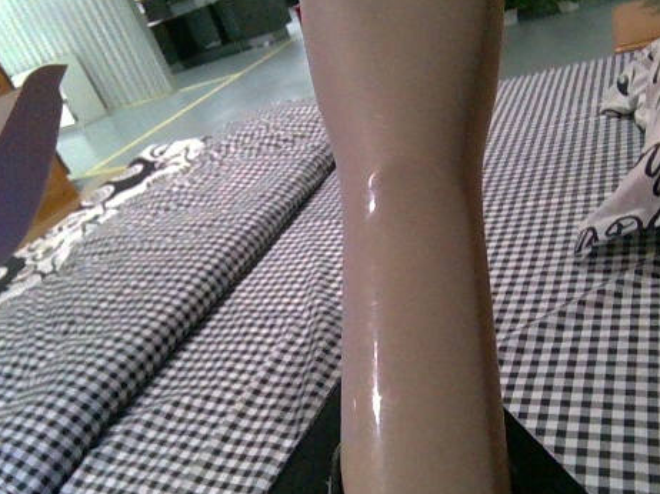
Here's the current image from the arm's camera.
> Which would the camera see as farther away: pixel x=260, y=401 or pixel x=470, y=304?
I'd go with pixel x=260, y=401.
> Order pixel x=36, y=286 and the pinkish brush handle seen at x=410, y=213 by distance to the camera: which is closest?
The pinkish brush handle seen at x=410, y=213 is nearer.
> which of pixel x=206, y=313 and pixel x=656, y=361 does the camera see from farther away
I'd go with pixel x=206, y=313.
> Guess how far pixel x=85, y=427 is from the lens. In inches, please. Round it.
Around 31 inches.
> What is the depth value of pixel x=279, y=326? In inches, please. Round it.
Close to 36 inches.
